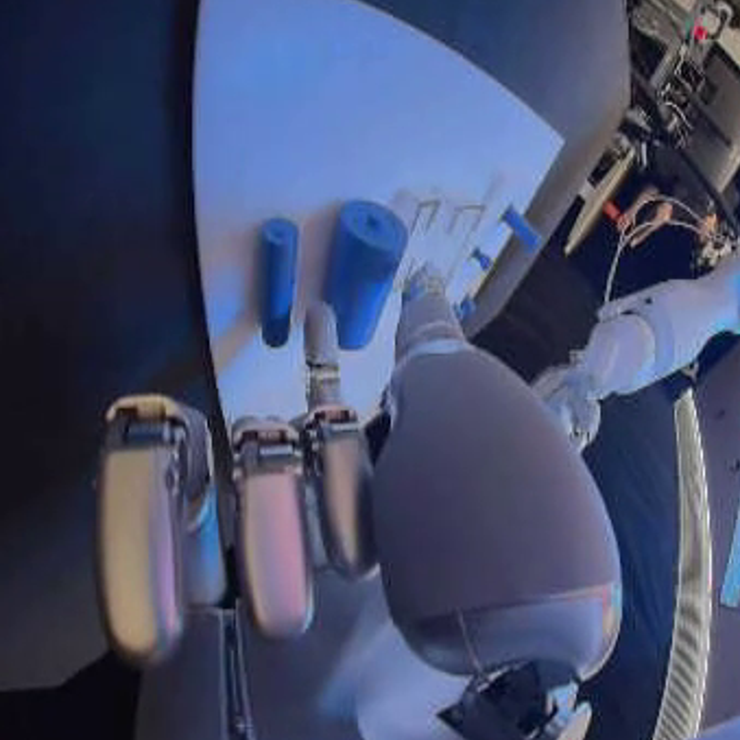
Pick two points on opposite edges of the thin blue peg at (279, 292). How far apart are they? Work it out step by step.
Real size ≈ 4.7 cm
Edges: (279, 219), (279, 345)
Apparent size = 345 − 219 = 126 px
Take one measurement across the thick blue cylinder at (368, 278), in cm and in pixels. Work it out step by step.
Real size ≈ 3.0 cm
Edges: (329, 266), (391, 286)
Apparent size = √((391 − 329)² + (286 − 266)²) = 65 px
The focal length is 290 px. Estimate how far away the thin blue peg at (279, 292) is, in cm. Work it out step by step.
Depth = focal length × real size / apparent size = 290 × 4.7 / 126 = 10.8 cm
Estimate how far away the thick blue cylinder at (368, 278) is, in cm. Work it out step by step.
Depth = focal length × real size / apparent size = 290 × 3.0 / 65 = 13.4 cm
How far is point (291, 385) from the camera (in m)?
0.196
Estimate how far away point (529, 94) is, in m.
0.158
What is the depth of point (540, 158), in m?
0.249
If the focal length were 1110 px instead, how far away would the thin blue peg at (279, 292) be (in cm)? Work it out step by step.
Depth = focal length × real size / apparent size = 1110 × 4.7 / 126 = 41.4 cm
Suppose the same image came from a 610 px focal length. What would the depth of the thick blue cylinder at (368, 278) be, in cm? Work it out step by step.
Depth = focal length × real size / apparent size = 610 × 3.0 / 65 = 28.2 cm
